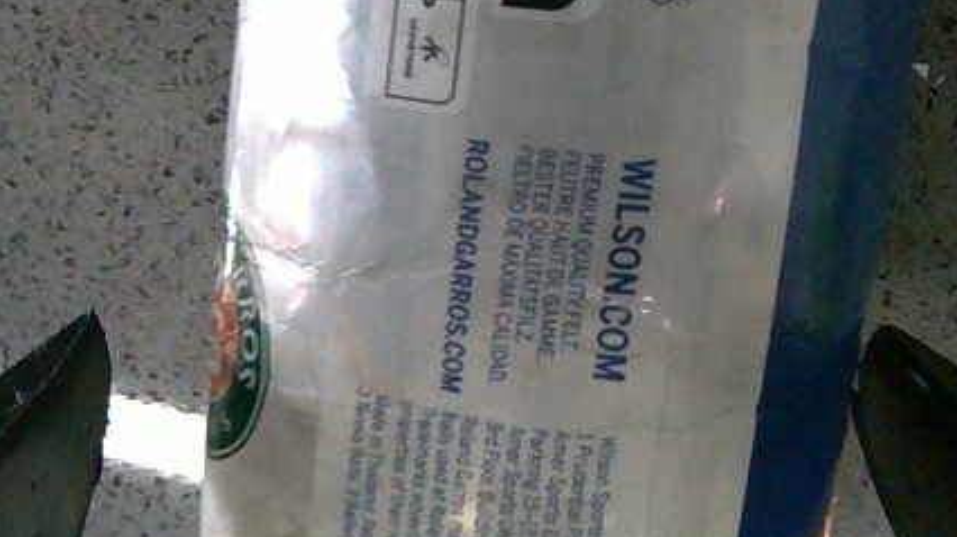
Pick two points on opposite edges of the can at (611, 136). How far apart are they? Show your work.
Physical size ≈ 6.3 cm
Opposite edges: (232, 100), (891, 163)
Size in the image = √((891 - 232)² + (163 - 100)²) = 662 px
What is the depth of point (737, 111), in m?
0.075
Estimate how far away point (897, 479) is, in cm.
9.2
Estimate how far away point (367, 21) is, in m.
0.079
